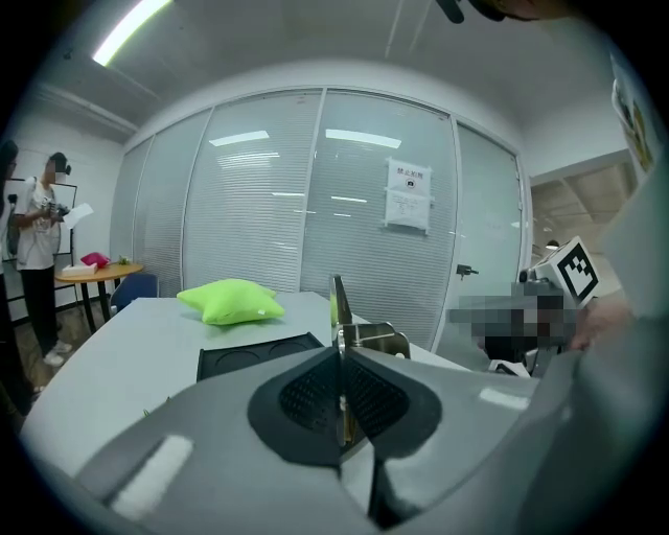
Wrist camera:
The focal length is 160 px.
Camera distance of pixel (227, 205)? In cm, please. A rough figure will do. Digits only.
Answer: 97
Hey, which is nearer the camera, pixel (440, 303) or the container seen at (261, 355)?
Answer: container seen at (261, 355)
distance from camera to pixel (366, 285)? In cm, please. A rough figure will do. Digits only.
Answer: 102
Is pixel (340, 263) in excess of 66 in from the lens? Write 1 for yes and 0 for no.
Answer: 0
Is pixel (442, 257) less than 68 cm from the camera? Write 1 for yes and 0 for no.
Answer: 0
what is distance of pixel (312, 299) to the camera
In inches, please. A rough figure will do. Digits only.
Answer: 34
